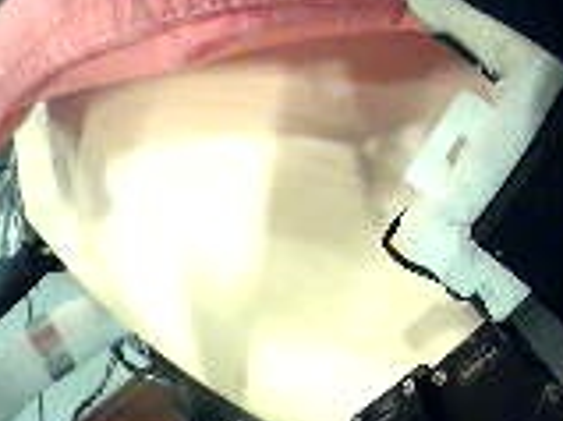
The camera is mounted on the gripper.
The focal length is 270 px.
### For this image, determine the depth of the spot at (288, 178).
It's roughly 13.7 centimeters from the lens.

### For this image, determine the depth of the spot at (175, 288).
It's roughly 21.8 centimeters from the lens.

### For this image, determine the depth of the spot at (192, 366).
It's roughly 24.7 centimeters from the lens.

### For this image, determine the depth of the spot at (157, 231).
It's roughly 20.8 centimeters from the lens.

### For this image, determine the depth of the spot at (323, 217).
It's roughly 13.1 centimeters from the lens.

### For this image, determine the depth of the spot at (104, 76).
It's roughly 20.4 centimeters from the lens.

